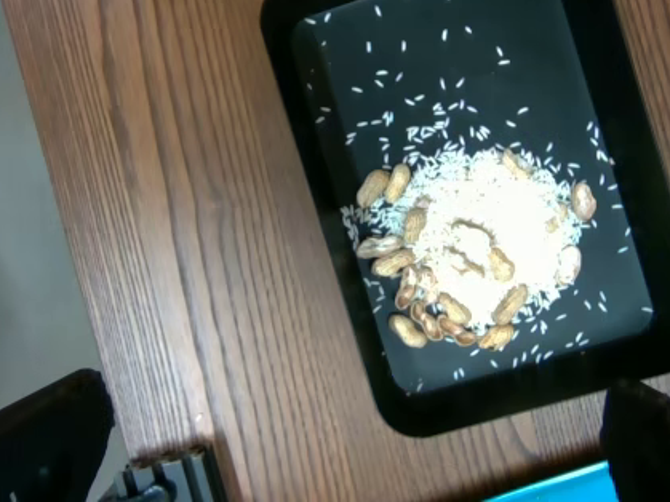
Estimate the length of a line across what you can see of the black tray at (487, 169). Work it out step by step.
Real size ≈ 19.4 cm
Edges: (320, 219), (646, 122)
Size in pixels = √((646 - 320)² + (219 - 122)²) = 340 px
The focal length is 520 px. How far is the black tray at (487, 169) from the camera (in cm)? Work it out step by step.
Distance = focal length × real size / size in pixels = 520 × 19.4 / 340 = 29.7 cm
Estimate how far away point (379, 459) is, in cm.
33.4
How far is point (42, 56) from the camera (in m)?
0.34
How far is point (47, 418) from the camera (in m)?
0.08
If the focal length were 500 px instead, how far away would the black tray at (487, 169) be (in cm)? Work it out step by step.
Distance = focal length × real size / size in pixels = 500 × 19.4 / 340 = 28.5 cm
